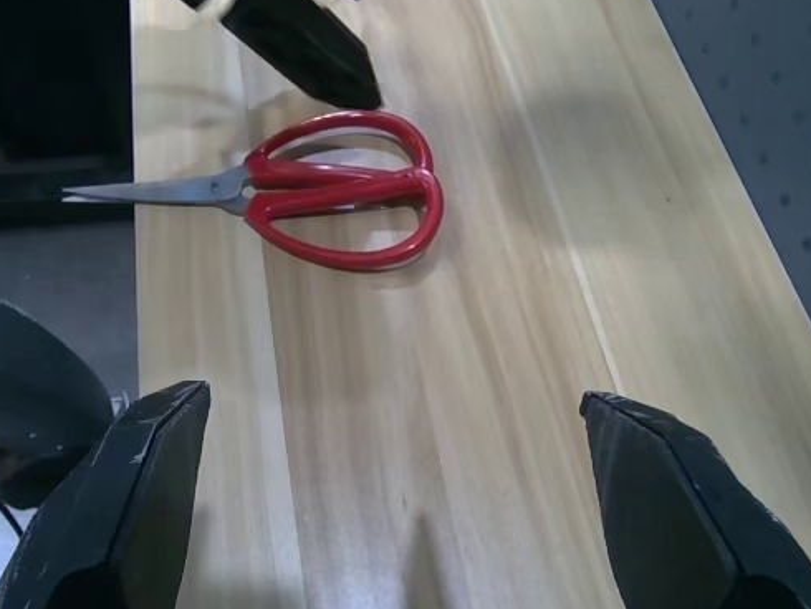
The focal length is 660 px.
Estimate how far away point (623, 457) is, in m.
0.109
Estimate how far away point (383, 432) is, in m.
0.251
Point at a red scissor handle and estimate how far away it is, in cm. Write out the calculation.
Location: (323, 187)
Edges: (282, 191), (441, 191)
Size in the image = 441 - 282 = 159 px
Physical size ≈ 7.1 cm
Distance = focal length × physical size / size in the image = 660 × 7.1 / 159 = 29.5 cm
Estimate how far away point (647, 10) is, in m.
0.368
